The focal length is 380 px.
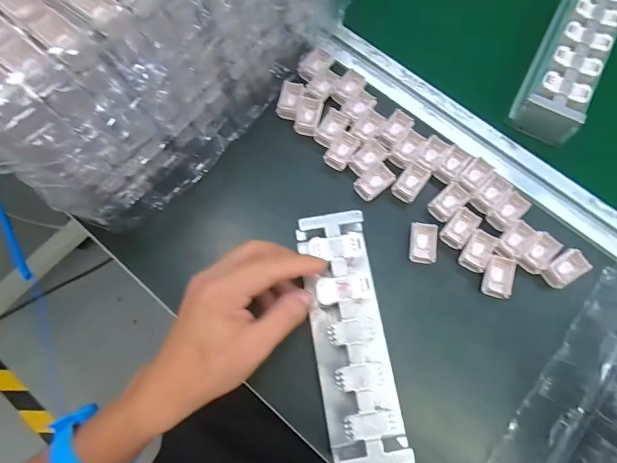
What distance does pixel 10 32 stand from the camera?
0.748 feet

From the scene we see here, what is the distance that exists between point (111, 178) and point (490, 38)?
52.0 centimetres

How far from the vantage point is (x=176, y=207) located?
0.372m

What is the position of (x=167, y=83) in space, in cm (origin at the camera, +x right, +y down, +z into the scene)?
(-10.8, -11.3, 29.1)

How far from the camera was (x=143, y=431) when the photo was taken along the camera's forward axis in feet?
0.801

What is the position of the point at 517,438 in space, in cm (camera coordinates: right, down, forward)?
(16.6, 16.4, 30.3)

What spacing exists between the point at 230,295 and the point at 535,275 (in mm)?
271

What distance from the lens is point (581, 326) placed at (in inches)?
12.87

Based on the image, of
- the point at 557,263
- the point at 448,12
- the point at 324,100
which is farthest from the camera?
the point at 448,12

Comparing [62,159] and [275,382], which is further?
[275,382]

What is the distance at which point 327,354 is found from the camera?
1.046 feet

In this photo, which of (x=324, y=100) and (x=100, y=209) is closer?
(x=100, y=209)

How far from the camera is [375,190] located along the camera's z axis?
359 mm

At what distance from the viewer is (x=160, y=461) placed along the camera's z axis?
1.328 ft

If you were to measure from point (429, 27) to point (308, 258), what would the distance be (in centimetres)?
43.8

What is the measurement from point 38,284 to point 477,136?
1067mm

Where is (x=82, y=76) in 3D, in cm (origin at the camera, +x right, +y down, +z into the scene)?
(-13.8, -9.5, 23.4)

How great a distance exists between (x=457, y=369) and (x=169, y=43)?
0.351m

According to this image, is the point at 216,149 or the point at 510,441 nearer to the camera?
the point at 510,441

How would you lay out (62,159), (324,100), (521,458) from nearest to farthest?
(62,159)
(521,458)
(324,100)

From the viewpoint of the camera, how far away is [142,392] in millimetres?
255

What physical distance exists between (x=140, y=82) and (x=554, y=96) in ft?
1.194

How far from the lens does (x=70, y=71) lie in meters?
0.226
